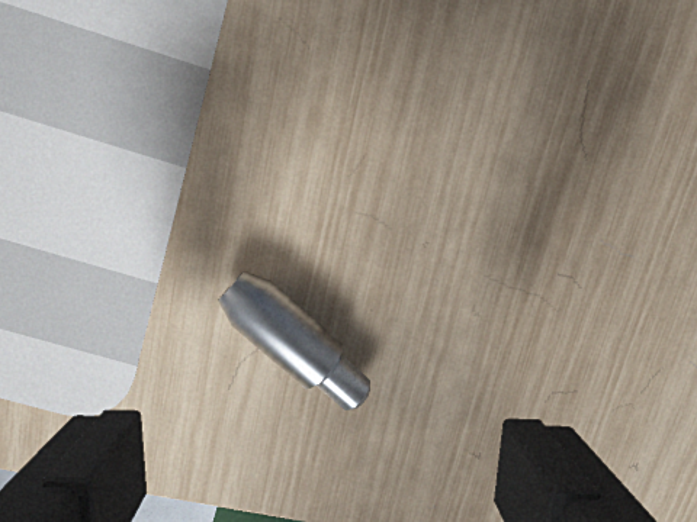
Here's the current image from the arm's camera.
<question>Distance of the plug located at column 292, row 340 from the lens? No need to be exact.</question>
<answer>around 12 cm</answer>
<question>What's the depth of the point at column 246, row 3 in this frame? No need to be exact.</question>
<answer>around 11 cm</answer>
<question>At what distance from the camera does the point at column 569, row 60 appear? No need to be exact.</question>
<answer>around 12 cm</answer>
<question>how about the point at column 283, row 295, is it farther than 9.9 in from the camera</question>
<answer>no</answer>
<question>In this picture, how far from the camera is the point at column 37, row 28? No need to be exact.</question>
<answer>around 11 cm</answer>
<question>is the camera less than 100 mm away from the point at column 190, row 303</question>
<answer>no</answer>
